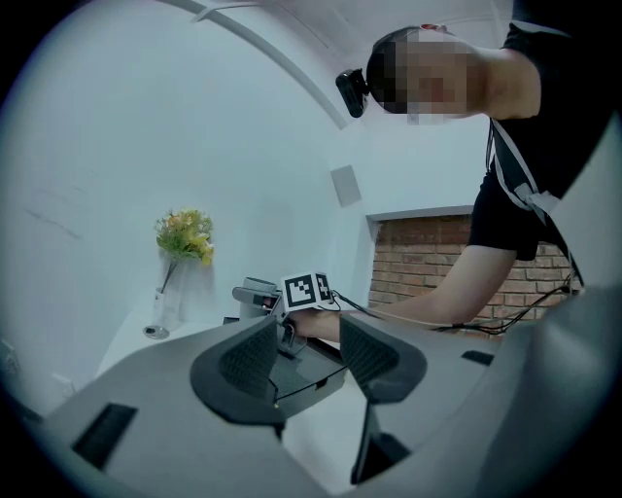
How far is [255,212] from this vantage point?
51.8 cm

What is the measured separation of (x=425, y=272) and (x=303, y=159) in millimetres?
864

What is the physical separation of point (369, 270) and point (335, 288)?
0.245 metres

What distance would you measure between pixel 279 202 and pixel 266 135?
311 mm

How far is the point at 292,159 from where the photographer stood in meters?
0.637

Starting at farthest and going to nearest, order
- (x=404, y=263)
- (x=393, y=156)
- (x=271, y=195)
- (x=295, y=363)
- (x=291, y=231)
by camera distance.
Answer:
(x=393, y=156), (x=404, y=263), (x=291, y=231), (x=271, y=195), (x=295, y=363)

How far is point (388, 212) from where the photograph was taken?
2.423 feet

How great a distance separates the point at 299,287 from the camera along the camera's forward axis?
25.2cm

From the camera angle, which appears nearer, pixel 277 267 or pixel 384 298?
pixel 277 267

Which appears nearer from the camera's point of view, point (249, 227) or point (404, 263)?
point (249, 227)

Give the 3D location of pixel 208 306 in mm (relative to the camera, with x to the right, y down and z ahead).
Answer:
(-327, 194, 395)

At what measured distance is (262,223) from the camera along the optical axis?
542 millimetres

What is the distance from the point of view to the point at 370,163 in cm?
90.7

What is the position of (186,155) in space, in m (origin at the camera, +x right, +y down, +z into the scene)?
(-0.393, -0.289, 0.335)

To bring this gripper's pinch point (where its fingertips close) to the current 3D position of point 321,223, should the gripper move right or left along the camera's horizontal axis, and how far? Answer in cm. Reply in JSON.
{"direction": "right", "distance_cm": 4.9}

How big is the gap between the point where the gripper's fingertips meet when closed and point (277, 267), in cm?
49.7

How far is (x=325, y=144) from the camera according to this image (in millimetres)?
813

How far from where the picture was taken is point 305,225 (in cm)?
69.4

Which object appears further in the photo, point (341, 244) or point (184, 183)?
point (341, 244)

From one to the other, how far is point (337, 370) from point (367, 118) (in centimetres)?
178.8

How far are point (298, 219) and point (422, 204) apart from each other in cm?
62.4

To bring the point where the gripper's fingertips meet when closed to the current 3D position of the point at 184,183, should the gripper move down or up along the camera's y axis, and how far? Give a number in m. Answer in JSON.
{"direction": "up", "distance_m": 0.246}

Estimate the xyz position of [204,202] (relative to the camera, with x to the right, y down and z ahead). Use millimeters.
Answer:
(-332, -138, 392)

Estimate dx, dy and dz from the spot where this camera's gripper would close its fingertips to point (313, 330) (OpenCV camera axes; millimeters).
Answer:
(-2, 106, 147)

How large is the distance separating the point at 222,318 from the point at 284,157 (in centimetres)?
70.2

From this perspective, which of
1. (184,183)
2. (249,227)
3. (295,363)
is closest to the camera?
(295,363)

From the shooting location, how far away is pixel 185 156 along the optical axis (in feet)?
1.091
